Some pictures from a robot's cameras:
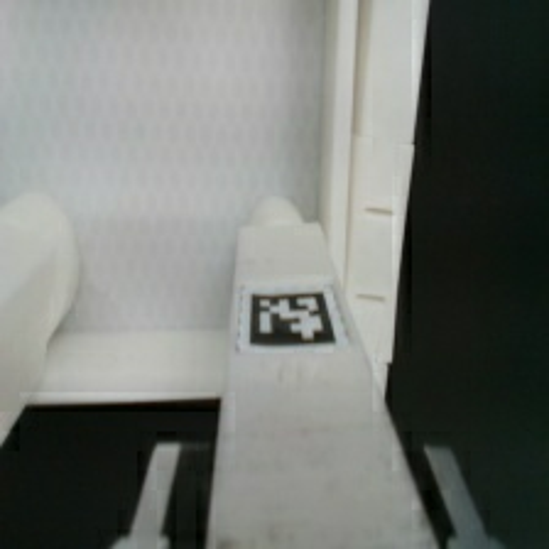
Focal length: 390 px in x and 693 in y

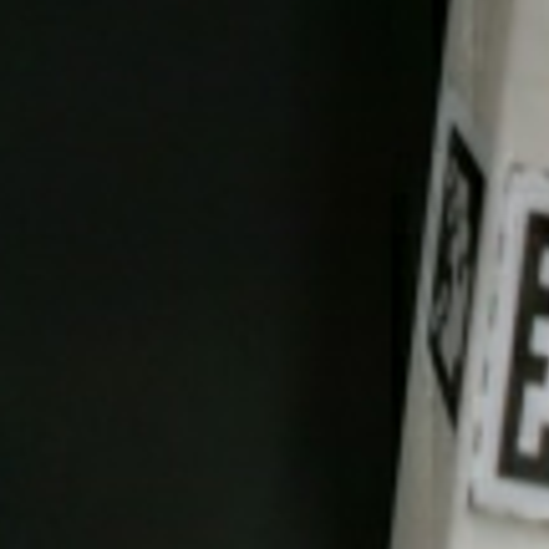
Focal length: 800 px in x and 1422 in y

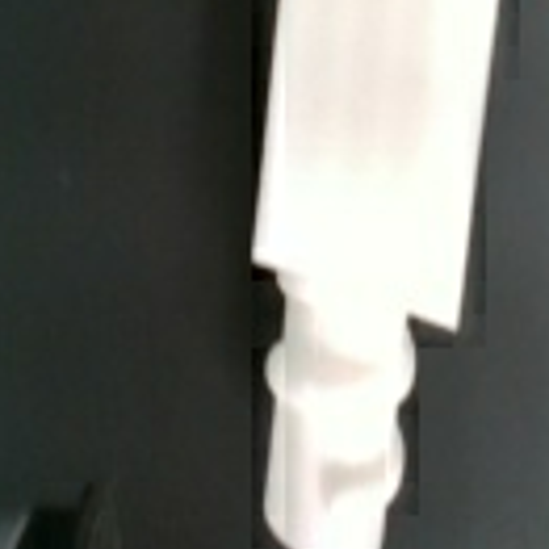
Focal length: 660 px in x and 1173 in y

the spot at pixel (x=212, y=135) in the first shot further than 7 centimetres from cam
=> yes
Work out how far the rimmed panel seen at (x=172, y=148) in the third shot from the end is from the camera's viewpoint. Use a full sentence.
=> The rimmed panel seen at (x=172, y=148) in the third shot from the end is at a depth of 17 centimetres.
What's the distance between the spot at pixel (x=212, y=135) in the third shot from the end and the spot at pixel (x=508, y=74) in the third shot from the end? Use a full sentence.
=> The Euclidean distance from the spot at pixel (x=212, y=135) in the third shot from the end to the spot at pixel (x=508, y=74) in the third shot from the end measures 13 centimetres.
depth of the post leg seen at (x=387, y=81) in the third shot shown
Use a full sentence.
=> The z-distance from the camera to the post leg seen at (x=387, y=81) in the third shot shown is 10 centimetres.
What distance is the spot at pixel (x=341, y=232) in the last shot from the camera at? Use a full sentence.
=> The distance between the lens and the spot at pixel (x=341, y=232) in the last shot is 10 centimetres.
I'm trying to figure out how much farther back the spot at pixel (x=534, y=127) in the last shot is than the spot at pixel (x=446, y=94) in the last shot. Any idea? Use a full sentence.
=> Along the optical axis, the spot at pixel (x=534, y=127) in the last shot is offset behind the spot at pixel (x=446, y=94) in the last shot by 3 centimetres.
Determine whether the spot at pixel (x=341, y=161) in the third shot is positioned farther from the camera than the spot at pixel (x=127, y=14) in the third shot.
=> no
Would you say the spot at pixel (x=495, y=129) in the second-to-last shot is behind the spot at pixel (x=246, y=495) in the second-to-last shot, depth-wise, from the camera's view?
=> no
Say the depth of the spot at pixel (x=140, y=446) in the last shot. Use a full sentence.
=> The spot at pixel (x=140, y=446) in the last shot is at a depth of 13 centimetres.
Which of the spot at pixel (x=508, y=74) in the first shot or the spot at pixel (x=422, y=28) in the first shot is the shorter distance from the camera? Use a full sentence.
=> Comparing the spot at pixel (x=508, y=74) in the first shot with the spot at pixel (x=422, y=28) in the first shot, the nearer to the camera is the spot at pixel (x=422, y=28) in the first shot.
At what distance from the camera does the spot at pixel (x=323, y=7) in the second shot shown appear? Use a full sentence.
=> The spot at pixel (x=323, y=7) in the second shot shown has a depth from the camera of 12 centimetres.
